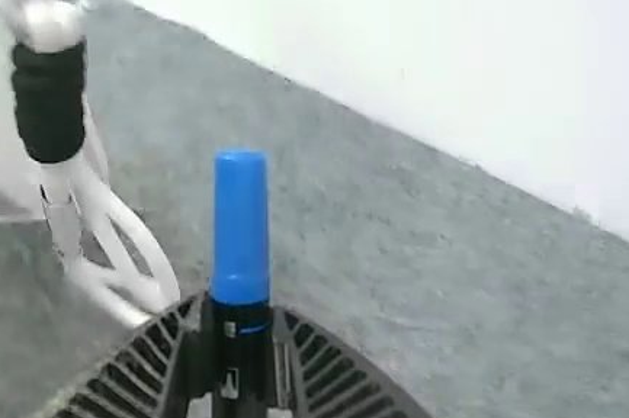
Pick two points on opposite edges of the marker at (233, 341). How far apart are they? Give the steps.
True size: about 1.0 cm
Opposite edges: (214, 341), (268, 341)
Size in the image = 268 - 214 = 54 px
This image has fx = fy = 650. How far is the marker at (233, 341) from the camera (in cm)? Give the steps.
Distance = focal length * true size / size in the image = 650 * 1.0 / 54 = 12.0 cm
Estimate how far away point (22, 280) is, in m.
0.298
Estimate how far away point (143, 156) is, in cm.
36.7
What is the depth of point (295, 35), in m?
0.495
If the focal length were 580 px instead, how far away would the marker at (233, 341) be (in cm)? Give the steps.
Distance = focal length * true size / size in the image = 580 * 1.0 / 54 = 10.7 cm
